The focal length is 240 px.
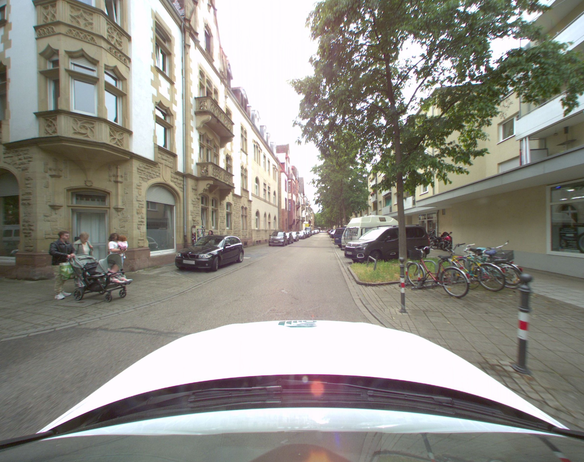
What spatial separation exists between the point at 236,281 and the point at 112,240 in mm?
3951

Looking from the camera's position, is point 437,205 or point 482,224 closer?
point 482,224

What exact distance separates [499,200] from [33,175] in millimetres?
17800

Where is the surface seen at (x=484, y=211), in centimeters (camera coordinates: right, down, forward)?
(913, -93, 1107)

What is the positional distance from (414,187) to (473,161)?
7.06 ft

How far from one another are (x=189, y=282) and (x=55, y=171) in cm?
589

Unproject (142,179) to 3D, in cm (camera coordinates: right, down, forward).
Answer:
(-621, -210, 981)

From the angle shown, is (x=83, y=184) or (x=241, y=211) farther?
(x=241, y=211)

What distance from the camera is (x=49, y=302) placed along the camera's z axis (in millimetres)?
5608

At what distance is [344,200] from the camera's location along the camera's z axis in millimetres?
31983

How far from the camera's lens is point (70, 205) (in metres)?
8.39

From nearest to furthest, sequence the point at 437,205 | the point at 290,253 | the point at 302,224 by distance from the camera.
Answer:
the point at 437,205, the point at 290,253, the point at 302,224

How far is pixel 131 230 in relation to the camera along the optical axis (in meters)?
9.30

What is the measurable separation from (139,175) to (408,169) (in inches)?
408

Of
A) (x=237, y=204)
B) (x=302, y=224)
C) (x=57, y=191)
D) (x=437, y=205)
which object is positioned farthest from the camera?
(x=302, y=224)

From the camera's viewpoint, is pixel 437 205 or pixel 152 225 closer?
pixel 152 225

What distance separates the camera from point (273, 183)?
3416 cm

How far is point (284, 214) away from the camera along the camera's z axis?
4341 cm

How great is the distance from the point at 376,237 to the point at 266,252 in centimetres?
907

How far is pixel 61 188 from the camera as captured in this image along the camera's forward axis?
819 cm

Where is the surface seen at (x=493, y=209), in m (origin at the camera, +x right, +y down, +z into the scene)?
(9.05, -0.95, 10.51)

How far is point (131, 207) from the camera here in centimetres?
930

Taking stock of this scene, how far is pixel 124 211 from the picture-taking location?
9157mm
